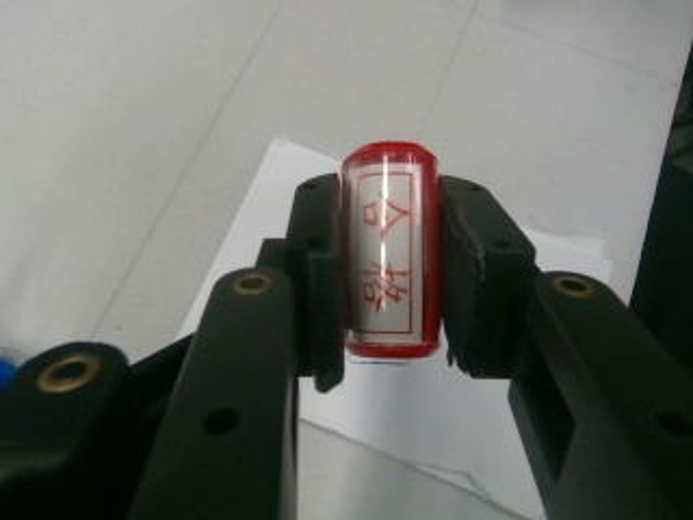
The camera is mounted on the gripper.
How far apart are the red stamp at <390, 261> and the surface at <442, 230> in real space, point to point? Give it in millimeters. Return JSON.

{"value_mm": 14}

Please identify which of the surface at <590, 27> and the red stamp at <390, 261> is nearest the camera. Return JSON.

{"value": "red stamp at <390, 261>"}

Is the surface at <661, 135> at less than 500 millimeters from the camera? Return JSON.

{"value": true}

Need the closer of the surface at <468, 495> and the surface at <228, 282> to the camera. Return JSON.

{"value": "surface at <228, 282>"}

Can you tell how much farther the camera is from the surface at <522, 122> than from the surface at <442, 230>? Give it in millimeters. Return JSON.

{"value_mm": 116}

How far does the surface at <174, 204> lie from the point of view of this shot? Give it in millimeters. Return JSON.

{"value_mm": 208}

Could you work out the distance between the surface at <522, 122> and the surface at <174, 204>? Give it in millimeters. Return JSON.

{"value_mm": 165}

